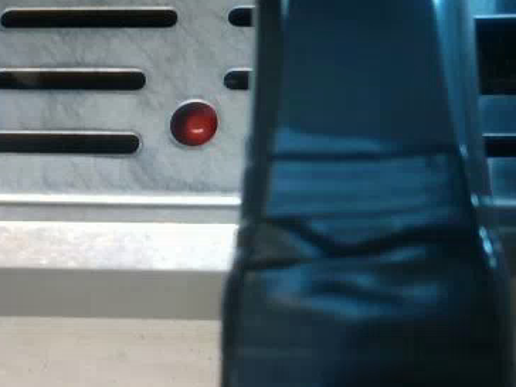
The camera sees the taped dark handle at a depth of 9.2 centimeters.
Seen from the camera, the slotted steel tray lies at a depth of 20.4 centimeters.
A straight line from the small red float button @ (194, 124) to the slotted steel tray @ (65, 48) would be 3.7 centimeters long.
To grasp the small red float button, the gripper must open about 1.1 centimeters.
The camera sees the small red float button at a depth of 19.7 centimeters.
